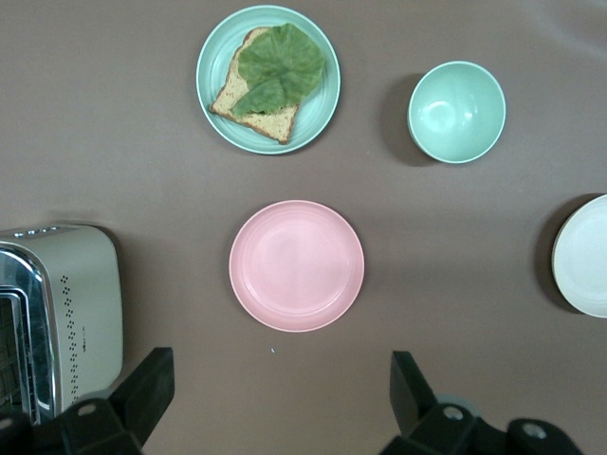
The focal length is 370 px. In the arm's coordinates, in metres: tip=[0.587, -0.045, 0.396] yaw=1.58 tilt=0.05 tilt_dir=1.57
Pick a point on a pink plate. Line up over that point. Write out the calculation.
Pink plate: at (296, 256)
Where the gripper would land: (287, 249)
Gap right in the picture ≈ 0.013 m
Gap up in the picture ≈ -0.010 m
Picture right, in the arm's axes = (cos(yaw), sin(yaw)) = (cos(1.58), sin(1.58)) = (-0.009, 1.000)
Picture up, in the arm's axes = (-sin(yaw), cos(yaw)) = (-1.000, -0.009)
Move = gap right × picture right + gap up × picture up = 0.013 × (-0.009, 1.000) + (-0.010) × (-1.000, -0.009) = (0.010, 0.013) m
New position = tip + move = (0.587, -0.045) + (0.010, 0.013) = (0.597, -0.032) m
Distance to move = √(0.010² + 0.013²) = 0.016 m
Already lined up (within 0.02 m)? 0.016 < 0.02, so yes
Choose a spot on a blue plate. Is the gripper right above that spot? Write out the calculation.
Blue plate: at (317, 109)
Where the gripper would land: (287, 249)
Gap right in the picture ≈ 0.047 m
Gap up in the picture ≈ 0.206 m
Picture right, in the arm's axes = (cos(yaw), sin(yaw)) = (cos(1.58), sin(1.58)) = (-0.009, 1.000)
Picture up, in the arm's axes = (-sin(yaw), cos(yaw)) = (-1.000, -0.009)
Move = gap right × picture right + gap up × picture up = 0.047 × (-0.009, 1.000) + 0.206 × (-1.000, -0.009) = (-0.206, 0.045) m
New position = tip + move = (0.587, -0.045) + (-0.206, 0.045) = (0.381, 0.000) m
Distance to move = √((-0.206)² + 0.045²) = 0.211 m
Lined up (within 0.02 m)? 0.211 ≥ 0.02, so no
